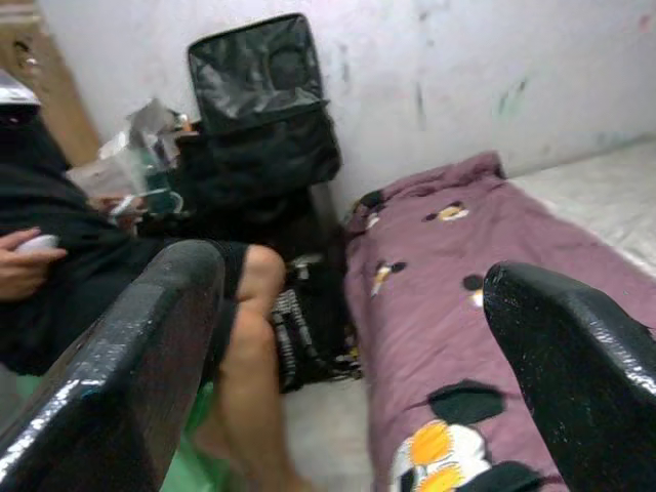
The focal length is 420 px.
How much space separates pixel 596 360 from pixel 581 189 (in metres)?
1.20

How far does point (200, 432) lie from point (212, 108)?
3.067 ft

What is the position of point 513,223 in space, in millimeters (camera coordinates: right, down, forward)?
(423, -51, 966)

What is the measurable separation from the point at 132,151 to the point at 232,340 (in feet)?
2.33

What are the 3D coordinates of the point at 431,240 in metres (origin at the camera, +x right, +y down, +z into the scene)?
(0.242, -0.013, 1.009)

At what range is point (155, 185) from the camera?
1215mm

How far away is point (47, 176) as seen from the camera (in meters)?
0.81

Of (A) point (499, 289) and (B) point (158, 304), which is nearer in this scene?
(B) point (158, 304)

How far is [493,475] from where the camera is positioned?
429 millimetres

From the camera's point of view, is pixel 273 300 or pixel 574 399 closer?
pixel 574 399

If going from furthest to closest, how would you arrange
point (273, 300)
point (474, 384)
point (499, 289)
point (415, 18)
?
point (415, 18), point (273, 300), point (474, 384), point (499, 289)

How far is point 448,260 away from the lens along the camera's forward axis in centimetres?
90.2

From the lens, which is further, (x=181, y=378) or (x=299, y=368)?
(x=299, y=368)

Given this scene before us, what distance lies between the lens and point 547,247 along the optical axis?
2.728 ft

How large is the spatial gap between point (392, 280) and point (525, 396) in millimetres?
826

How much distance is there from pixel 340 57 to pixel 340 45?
3.4 centimetres

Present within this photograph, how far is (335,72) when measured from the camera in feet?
4.21

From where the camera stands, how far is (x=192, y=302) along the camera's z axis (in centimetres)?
7.8

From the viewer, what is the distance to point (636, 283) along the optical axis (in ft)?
2.20

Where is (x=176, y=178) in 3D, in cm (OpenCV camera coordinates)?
(-44.5, -19.3, 119.5)

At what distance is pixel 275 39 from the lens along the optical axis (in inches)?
49.03

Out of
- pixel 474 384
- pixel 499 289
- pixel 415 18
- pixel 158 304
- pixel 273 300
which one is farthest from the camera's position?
pixel 415 18

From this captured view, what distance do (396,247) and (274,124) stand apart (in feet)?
1.38
